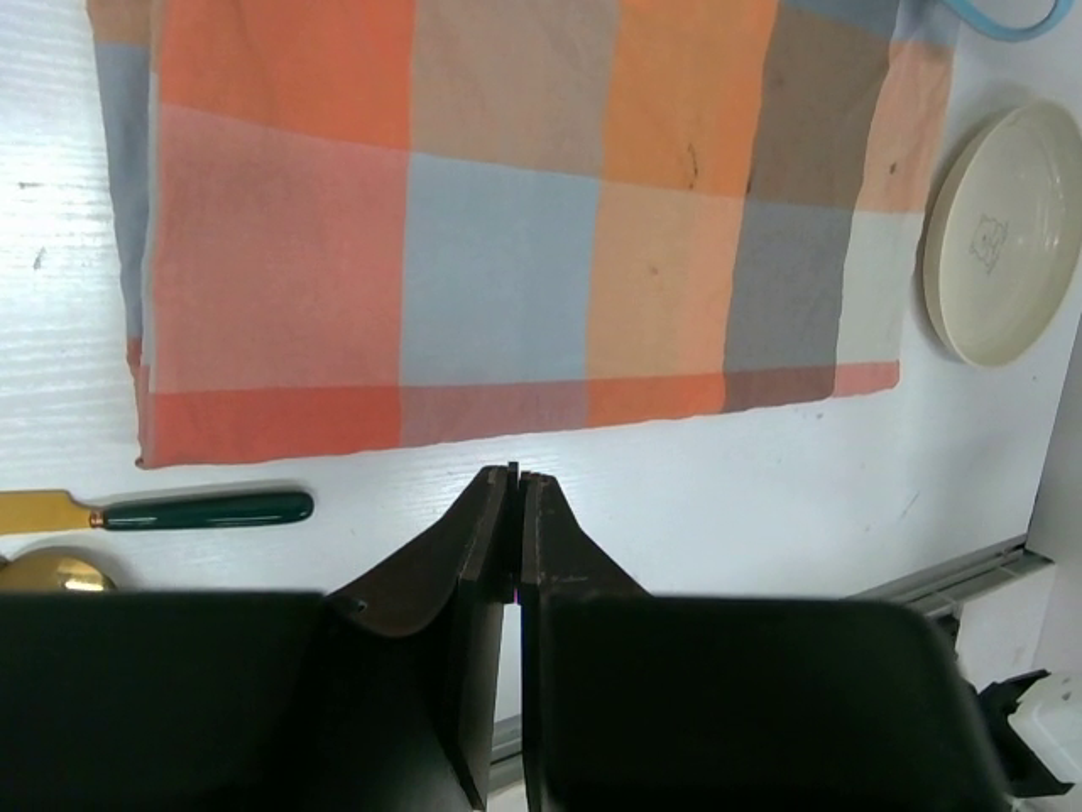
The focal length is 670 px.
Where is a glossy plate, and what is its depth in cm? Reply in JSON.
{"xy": [1005, 227], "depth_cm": 52.3}
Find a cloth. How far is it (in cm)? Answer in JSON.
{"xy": [415, 220], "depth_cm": 29.4}
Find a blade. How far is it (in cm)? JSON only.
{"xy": [27, 511], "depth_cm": 25.2}
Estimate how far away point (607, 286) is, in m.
0.35
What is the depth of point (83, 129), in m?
0.23
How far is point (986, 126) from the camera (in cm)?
47.9
